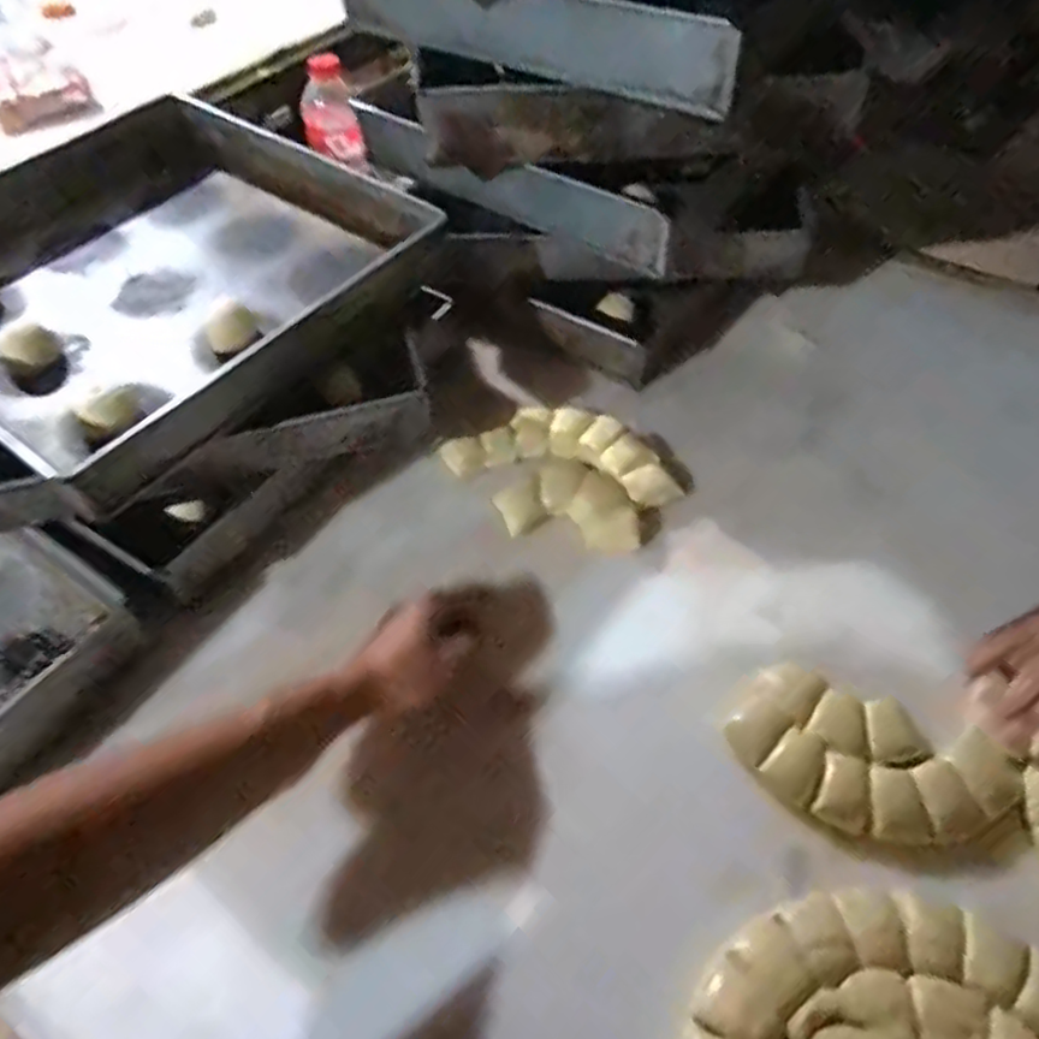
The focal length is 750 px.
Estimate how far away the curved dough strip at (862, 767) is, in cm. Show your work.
Edge pixels: (725, 719), (1038, 825)
Actual size: about 24.5 cm
Apparent size = sqrt((1038 - 725)^2 + (825 - 719)^2) = 330 px
Distance from the camera = focal length * actual size / apparent size = 750 * 24.5 / 330 = 55.7 cm
